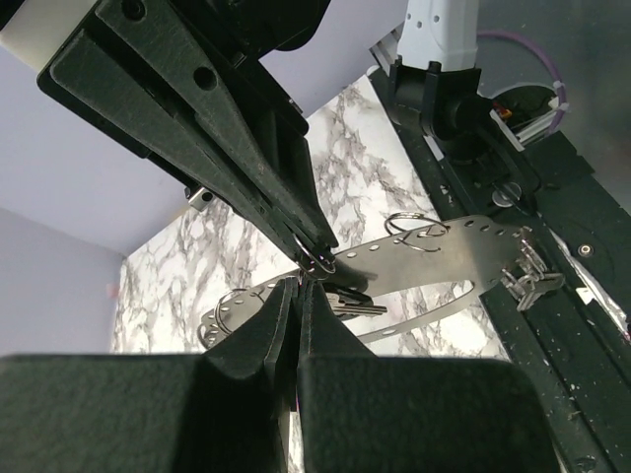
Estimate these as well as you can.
Determine the distance from pixel (15, 62) to pixel (596, 66). Answer in centimetres.
78.4 cm
Can you tell how far pixel (10, 165) is from the camera in centimetres?
70.1 cm
Distance, pixel (10, 165) to pixel (137, 243) in centimetres?
30.3 cm
distance from camera to pixel (596, 66) in centimetres?
42.4 cm
does pixel (370, 277) sit further than 37 cm away from the lens
no
